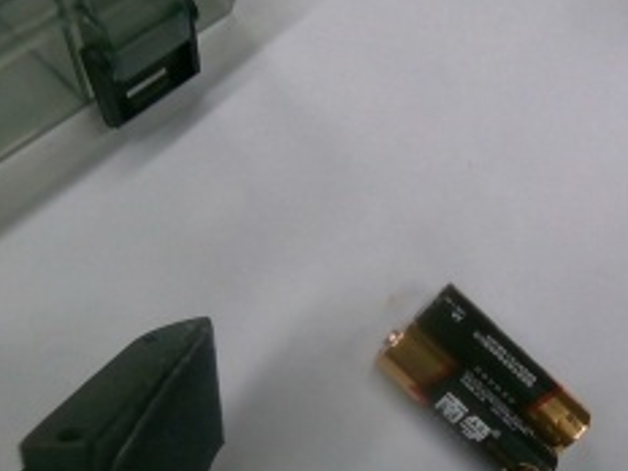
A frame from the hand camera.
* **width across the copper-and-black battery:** 2.5 centimetres.
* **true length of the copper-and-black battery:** 4.8 centimetres.
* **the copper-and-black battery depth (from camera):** 14.1 centimetres.
